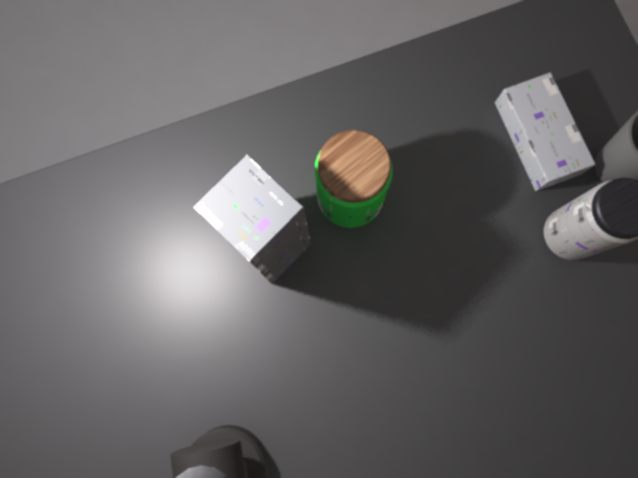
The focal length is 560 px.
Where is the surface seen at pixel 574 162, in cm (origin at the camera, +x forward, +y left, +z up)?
(69.7, -31.7, 9.4)

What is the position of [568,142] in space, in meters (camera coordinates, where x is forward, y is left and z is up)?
(0.702, -0.311, 0.120)

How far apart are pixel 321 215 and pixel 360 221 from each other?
6.2 cm

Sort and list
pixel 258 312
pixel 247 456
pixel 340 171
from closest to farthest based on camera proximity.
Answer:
pixel 340 171 → pixel 247 456 → pixel 258 312

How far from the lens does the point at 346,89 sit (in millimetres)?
768

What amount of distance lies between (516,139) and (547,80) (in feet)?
0.270

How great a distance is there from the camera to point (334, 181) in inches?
23.86

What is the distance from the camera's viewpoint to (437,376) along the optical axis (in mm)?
695

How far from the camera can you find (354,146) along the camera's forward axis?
61.3 centimetres

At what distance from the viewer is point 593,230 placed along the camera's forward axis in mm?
597

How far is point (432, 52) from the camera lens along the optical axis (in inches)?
30.53

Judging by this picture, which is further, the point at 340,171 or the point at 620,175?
the point at 620,175

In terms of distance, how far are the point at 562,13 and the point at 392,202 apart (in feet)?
1.189

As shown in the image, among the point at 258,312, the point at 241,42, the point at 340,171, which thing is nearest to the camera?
the point at 340,171

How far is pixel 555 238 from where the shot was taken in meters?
0.687

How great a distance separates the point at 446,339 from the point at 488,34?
1.385 feet

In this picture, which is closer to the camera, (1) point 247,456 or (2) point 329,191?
(2) point 329,191

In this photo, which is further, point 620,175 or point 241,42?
point 241,42

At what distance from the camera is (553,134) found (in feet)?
2.311

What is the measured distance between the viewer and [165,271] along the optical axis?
0.727 m

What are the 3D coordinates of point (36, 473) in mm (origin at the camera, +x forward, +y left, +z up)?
(685, 344, -286)

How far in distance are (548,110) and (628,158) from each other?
116mm

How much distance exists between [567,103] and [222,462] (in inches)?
24.53
